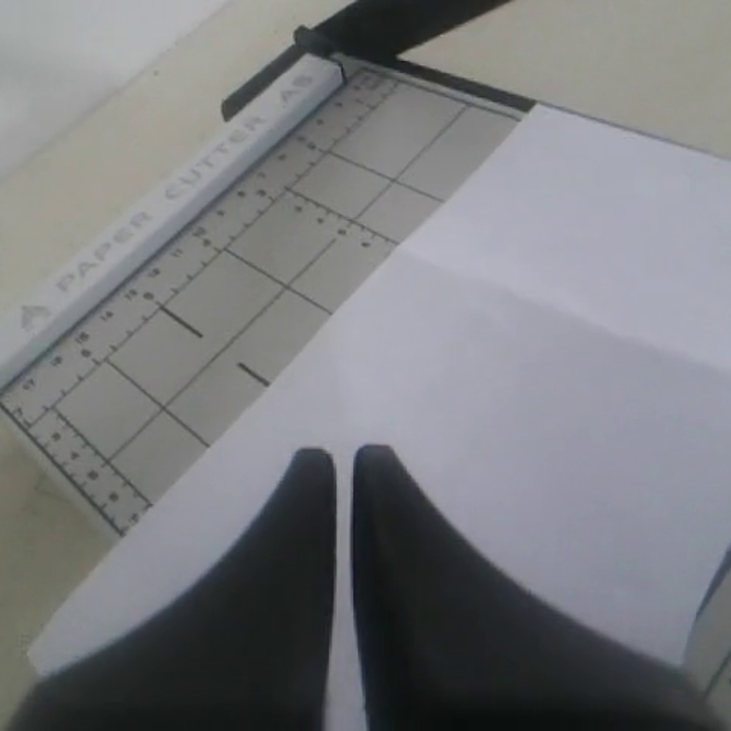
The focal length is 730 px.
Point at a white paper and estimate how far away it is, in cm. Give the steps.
Position in the image: (584, 357)
Edge pixels: (325, 328), (679, 661)
Span in pixels = √((679 - 325)² + (661 - 328)²) = 486 px
Real span ≈ 11.3 cm
Depth = focal length × real span / span in pixels = 730 × 11.3 / 486 = 17.0 cm
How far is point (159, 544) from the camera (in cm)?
18.1
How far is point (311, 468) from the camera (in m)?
0.11
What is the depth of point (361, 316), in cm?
20.5
